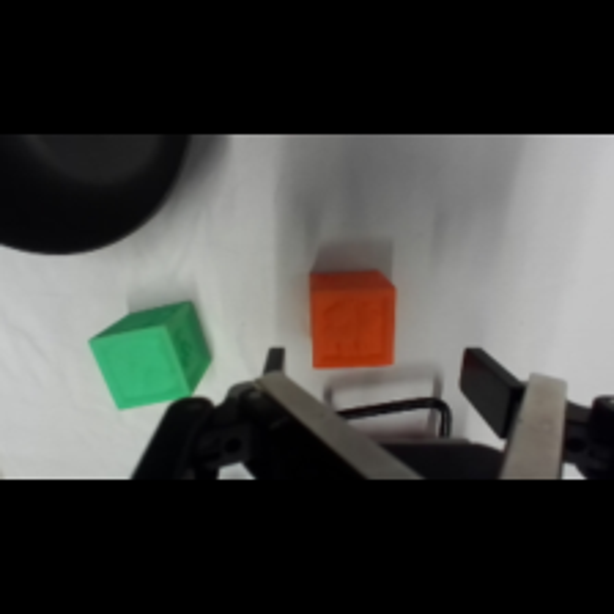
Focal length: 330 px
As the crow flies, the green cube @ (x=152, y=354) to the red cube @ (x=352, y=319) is thirteen centimetres.
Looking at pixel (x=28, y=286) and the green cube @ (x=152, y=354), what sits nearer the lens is the green cube @ (x=152, y=354).
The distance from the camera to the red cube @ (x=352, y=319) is twenty centimetres.
